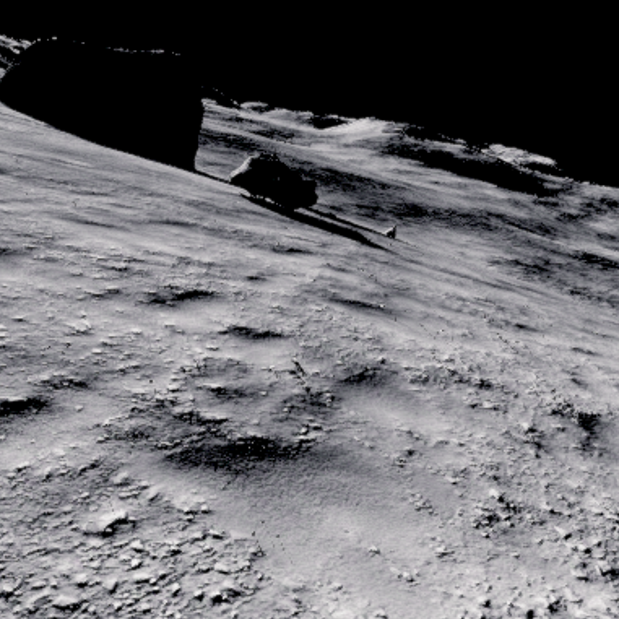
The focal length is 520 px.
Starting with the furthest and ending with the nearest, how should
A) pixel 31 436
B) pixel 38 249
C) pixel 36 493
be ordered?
1. pixel 38 249
2. pixel 31 436
3. pixel 36 493

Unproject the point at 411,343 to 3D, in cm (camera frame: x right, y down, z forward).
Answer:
(114, 39, 586)

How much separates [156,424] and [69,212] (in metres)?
5.99

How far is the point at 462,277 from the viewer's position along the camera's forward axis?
12.5 m

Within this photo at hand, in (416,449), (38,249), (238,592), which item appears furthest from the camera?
(38,249)

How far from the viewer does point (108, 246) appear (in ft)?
21.8

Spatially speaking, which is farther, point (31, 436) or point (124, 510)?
point (31, 436)

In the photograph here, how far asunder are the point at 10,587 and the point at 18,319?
8.65 feet

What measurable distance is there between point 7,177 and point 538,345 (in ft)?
31.7

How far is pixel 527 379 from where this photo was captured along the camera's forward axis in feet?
18.7

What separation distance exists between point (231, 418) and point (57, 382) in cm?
116

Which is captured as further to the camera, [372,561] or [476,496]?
[476,496]

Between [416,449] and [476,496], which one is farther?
[416,449]

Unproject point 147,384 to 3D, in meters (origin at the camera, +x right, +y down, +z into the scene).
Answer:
(-1.15, 0.53, 3.60)

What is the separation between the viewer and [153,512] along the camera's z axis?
8.15ft

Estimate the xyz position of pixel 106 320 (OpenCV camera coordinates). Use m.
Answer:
(-1.76, 0.10, 4.43)

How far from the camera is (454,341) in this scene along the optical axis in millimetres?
6489

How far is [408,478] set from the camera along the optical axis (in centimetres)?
332

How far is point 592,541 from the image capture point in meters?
3.15

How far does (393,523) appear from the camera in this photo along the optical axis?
9.38 feet

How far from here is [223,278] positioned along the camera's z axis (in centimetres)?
647

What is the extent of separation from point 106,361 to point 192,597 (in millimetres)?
2129

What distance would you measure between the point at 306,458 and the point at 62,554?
152cm
